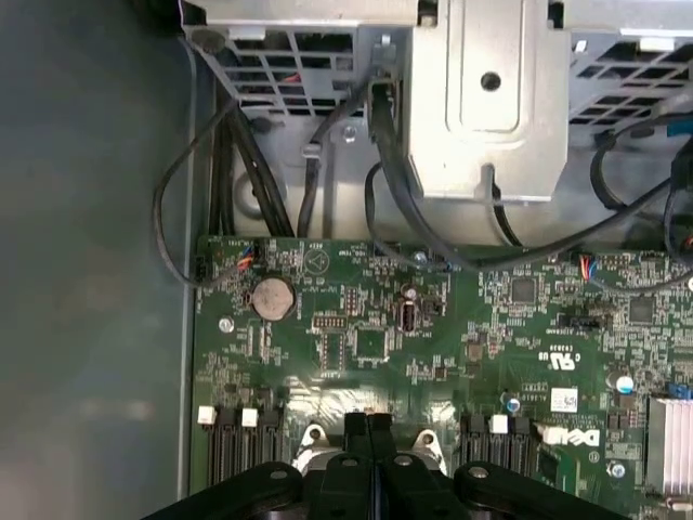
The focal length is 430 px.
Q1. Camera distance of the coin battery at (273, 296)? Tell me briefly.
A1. Around 0.207 m.

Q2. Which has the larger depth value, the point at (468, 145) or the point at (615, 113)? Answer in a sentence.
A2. The point at (615, 113) is deeper.

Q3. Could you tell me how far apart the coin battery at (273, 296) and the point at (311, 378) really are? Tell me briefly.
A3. Roughly 0.045 m in a straight line.

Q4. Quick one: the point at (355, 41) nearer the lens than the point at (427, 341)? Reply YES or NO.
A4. YES.

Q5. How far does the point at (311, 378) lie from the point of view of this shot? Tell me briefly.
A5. 0.213 m from the camera.

